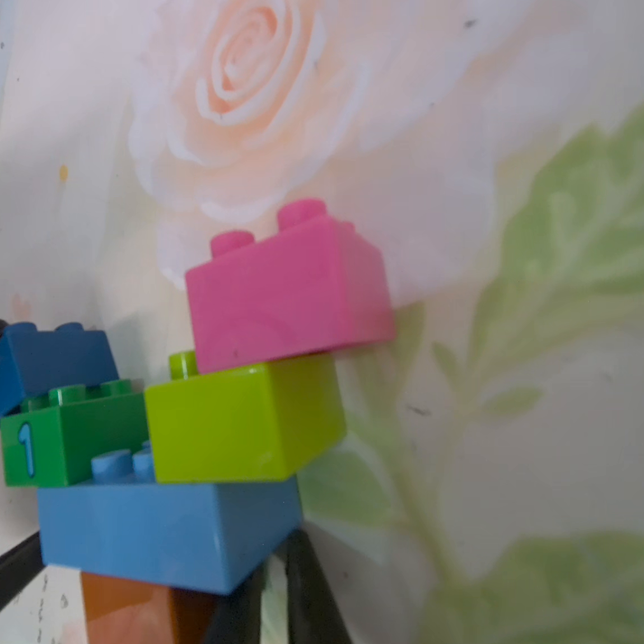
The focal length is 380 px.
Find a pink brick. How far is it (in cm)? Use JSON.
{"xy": [285, 295], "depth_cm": 6.6}
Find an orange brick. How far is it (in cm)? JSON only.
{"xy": [139, 617], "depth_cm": 8.4}
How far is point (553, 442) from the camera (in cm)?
7.1
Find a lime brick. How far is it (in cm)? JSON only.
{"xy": [240, 424], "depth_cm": 7.0}
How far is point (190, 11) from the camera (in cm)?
11.4
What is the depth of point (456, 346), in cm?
7.9
